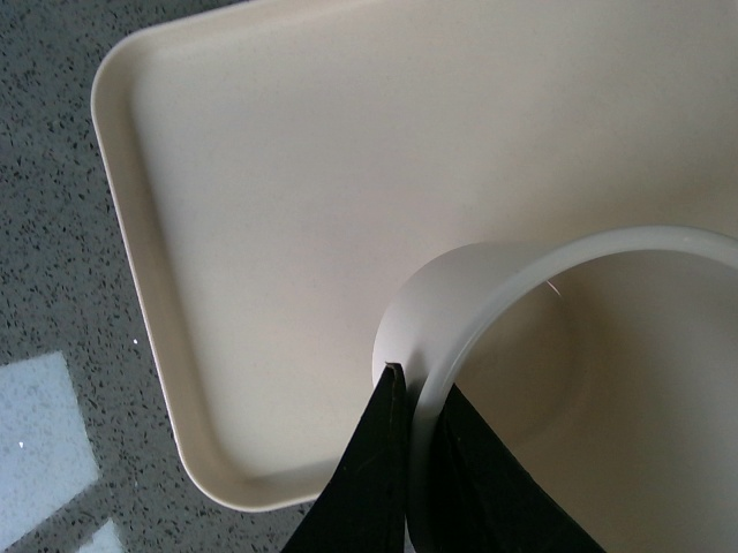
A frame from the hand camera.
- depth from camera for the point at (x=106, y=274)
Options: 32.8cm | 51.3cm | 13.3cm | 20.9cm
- 20.9cm
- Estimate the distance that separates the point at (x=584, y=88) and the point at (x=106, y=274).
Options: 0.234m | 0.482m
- 0.234m
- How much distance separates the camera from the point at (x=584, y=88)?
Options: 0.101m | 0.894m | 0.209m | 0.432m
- 0.209m
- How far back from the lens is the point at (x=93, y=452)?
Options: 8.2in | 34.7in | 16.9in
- 8.2in
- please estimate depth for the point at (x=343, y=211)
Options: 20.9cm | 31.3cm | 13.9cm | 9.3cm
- 20.9cm
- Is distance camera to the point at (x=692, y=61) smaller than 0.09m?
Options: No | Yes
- No
